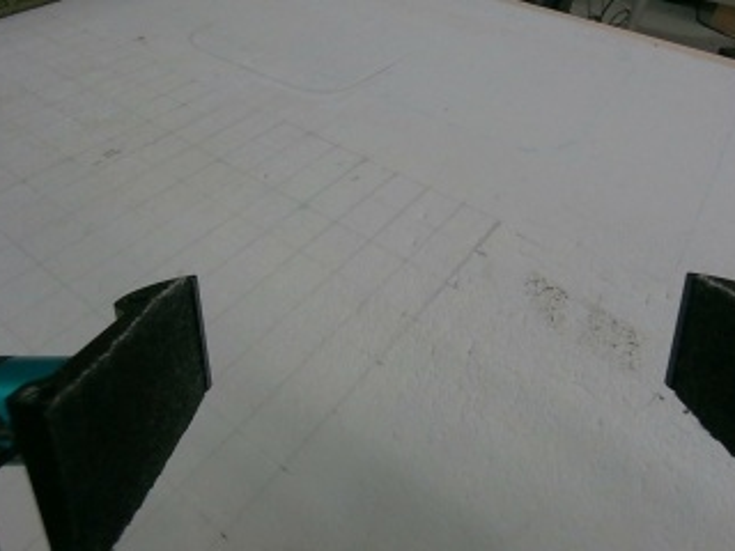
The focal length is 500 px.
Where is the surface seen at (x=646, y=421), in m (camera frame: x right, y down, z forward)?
(0.093, 0.048, 0.162)

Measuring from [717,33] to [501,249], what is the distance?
8.208 feet

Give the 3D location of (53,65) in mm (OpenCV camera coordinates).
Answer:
(-202, -135, 325)

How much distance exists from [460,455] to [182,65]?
11.84 inches

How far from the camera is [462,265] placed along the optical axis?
8.26 inches

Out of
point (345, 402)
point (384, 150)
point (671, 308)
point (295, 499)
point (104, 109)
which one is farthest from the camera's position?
point (104, 109)

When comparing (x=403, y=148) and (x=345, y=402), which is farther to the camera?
(x=403, y=148)

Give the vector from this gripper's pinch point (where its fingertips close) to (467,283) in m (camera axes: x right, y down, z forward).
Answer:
(0.028, -0.003, 0.090)

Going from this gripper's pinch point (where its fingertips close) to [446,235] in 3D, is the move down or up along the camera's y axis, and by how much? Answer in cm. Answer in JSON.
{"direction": "up", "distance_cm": 2.4}

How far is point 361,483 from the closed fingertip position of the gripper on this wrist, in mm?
67

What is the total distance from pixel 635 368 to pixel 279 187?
0.566 ft

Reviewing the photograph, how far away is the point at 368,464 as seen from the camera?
0.15m

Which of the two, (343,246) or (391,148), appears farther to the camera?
(391,148)

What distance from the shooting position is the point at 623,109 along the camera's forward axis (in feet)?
0.99

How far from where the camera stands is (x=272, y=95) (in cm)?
30.4

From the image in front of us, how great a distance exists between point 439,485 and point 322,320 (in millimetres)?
72

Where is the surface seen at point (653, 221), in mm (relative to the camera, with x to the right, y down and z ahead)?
(135, -26, 231)

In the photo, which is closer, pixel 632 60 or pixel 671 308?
pixel 671 308

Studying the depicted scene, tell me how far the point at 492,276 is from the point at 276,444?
10.7cm

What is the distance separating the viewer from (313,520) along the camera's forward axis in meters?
0.14

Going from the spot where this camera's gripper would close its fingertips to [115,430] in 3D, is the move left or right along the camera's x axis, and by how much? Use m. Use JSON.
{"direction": "left", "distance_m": 0.045}

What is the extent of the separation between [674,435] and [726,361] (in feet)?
0.33

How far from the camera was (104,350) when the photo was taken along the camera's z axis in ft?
0.21

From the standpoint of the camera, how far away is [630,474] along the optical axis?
151 mm

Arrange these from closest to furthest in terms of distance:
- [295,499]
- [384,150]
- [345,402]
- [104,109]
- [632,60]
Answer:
[295,499] < [345,402] < [384,150] < [104,109] < [632,60]

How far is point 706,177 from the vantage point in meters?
0.26

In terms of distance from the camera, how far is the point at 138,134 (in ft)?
0.89
